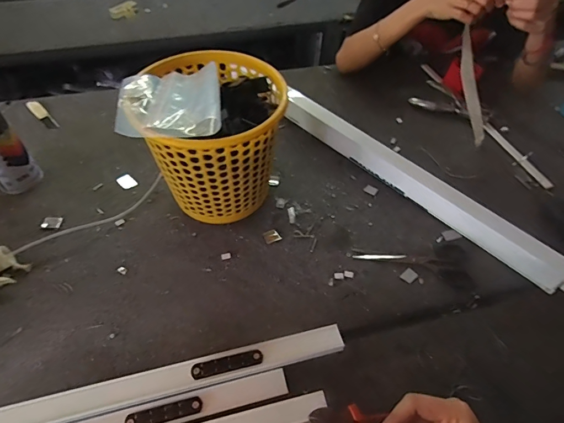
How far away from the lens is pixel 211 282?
0.52 meters

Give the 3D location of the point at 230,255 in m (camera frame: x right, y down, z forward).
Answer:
(-0.076, 0.065, 0.541)

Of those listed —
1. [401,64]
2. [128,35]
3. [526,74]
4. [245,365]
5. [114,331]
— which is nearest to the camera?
[245,365]

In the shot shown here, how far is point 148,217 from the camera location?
58.3cm

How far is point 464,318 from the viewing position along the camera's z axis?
497 millimetres

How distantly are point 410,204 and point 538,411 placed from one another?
0.32m

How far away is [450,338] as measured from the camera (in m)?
0.48

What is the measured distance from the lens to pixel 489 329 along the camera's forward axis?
485 millimetres

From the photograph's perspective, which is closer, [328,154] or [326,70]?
[328,154]

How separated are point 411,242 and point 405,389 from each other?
21.3 cm

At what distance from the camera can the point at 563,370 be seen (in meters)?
0.46

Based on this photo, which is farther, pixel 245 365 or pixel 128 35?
pixel 128 35

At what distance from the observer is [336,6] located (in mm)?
1310

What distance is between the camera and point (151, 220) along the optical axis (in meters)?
0.58

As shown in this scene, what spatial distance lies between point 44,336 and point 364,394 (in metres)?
0.40

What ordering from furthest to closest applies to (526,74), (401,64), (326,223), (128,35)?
(128,35)
(401,64)
(526,74)
(326,223)

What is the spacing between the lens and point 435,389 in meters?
0.45

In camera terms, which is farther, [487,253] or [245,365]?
[487,253]

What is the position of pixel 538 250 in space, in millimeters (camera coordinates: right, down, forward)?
(346, 53, 499)

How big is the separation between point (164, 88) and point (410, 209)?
0.42 m

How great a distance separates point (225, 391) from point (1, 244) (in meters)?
0.39

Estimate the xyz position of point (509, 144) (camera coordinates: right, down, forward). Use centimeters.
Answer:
(43.7, -12.9, 70.9)

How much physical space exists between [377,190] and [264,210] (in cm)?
19.8
